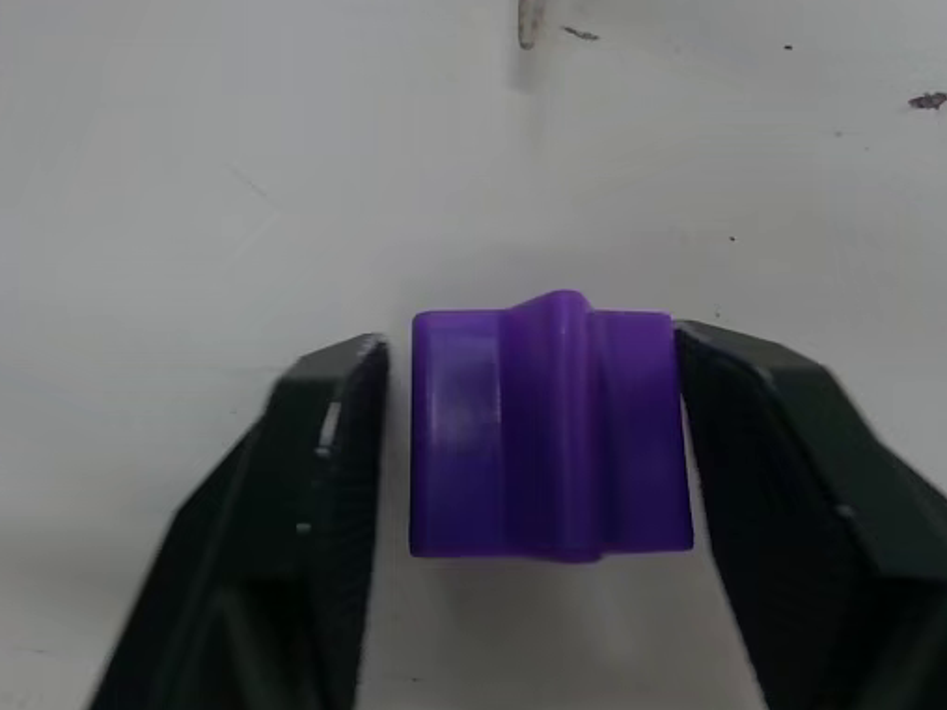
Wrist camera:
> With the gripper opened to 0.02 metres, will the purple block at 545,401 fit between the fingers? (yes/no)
no
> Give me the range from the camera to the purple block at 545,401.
3.2 inches
